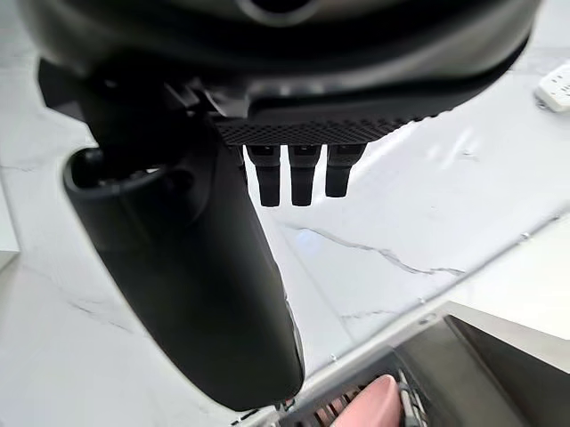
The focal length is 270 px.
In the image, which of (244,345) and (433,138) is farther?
(433,138)

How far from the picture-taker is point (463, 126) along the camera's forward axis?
534 millimetres

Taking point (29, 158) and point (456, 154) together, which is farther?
point (29, 158)

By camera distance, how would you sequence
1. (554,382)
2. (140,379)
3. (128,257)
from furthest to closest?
(140,379), (554,382), (128,257)

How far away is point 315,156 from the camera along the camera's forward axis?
0.391 ft

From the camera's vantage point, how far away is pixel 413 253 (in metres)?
0.53

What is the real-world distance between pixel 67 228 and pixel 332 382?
90.0cm

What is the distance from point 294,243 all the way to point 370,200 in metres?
0.19

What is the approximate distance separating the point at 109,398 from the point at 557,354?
0.92 m

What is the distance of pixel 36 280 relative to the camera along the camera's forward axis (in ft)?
2.77

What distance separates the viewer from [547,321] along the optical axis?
0.42 m

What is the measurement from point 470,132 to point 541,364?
18.98 inches

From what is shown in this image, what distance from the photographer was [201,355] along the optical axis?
0.212 feet

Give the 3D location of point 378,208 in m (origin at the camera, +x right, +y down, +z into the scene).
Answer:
(0.190, -0.022, 0.562)

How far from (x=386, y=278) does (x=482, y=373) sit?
217 mm

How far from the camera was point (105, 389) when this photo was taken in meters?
0.71

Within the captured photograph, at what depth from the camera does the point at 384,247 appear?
0.55 m

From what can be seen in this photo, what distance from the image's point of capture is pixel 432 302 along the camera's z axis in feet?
1.65

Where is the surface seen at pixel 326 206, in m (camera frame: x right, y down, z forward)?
(0.084, -0.027, 0.597)

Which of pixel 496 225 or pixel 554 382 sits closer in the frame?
pixel 554 382

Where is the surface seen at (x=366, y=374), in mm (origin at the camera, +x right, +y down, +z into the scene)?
(109, 217, 374)

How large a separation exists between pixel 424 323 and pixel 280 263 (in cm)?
31.0

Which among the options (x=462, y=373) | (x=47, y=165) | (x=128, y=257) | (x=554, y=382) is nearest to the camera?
(x=128, y=257)
